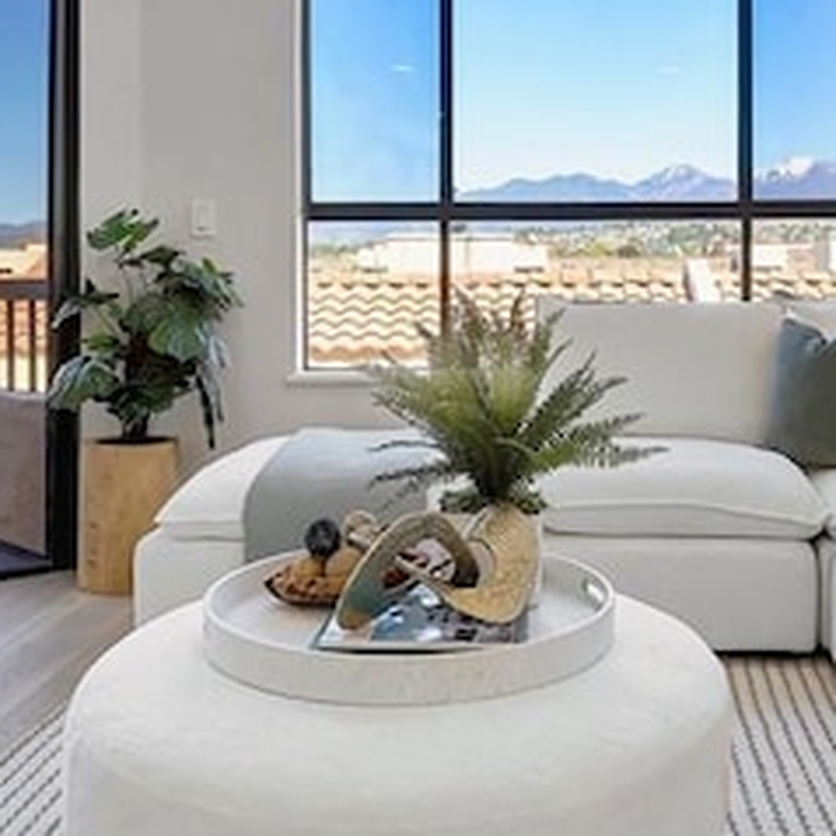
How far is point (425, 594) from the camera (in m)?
1.604
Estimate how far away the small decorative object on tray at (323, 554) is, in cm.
175.1
